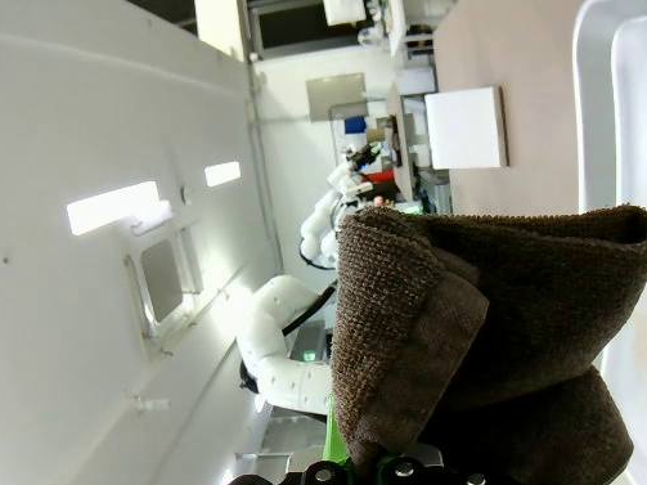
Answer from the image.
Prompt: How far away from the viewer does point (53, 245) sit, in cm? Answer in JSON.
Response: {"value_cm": 218.1}

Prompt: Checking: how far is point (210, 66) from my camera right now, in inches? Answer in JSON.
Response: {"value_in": 190.9}

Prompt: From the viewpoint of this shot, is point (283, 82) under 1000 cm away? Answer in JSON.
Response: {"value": true}

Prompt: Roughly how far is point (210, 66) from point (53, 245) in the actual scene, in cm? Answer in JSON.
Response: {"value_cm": 330.5}

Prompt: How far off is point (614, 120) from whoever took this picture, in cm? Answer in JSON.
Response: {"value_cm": 28.0}

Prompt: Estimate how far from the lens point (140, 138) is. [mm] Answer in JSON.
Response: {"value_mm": 3269}

